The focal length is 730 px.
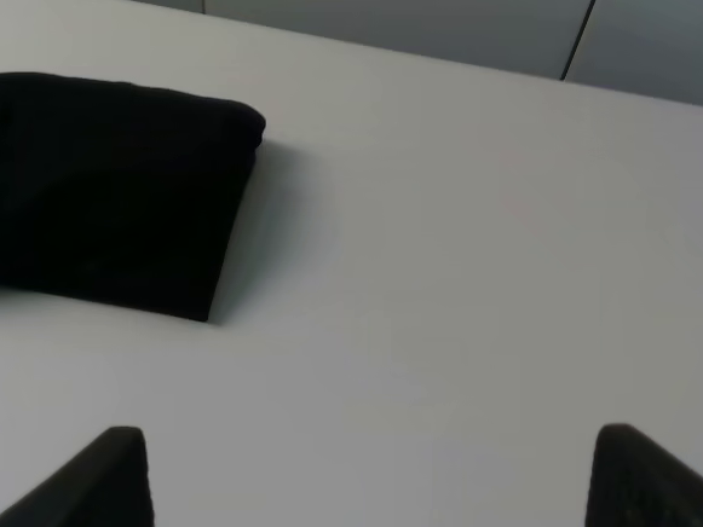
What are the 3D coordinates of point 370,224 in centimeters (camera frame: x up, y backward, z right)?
(2.7, -49.5, 1.3)

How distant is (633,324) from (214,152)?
28.8cm

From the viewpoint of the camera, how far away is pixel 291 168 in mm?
520

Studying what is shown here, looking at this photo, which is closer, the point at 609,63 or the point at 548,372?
the point at 548,372

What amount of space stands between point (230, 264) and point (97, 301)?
3.18 inches

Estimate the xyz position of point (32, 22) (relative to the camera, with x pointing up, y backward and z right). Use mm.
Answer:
(197, -596, -260)

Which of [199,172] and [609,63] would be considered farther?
[609,63]

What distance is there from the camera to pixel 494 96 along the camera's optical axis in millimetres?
608

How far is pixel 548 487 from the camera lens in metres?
0.393

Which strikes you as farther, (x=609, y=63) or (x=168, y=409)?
(x=609, y=63)

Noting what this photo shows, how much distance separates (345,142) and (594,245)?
7.61 inches

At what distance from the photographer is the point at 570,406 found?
0.425m

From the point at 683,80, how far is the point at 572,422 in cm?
44.7

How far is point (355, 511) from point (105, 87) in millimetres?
317

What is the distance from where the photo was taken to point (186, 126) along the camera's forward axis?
472mm

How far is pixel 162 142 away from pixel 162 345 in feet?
0.444

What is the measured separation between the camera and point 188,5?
2.433 ft

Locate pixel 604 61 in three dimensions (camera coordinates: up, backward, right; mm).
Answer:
(196, -717, 245)

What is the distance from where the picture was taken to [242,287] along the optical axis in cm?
44.1

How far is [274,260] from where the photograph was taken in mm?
463

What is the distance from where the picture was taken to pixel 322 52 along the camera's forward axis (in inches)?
24.24
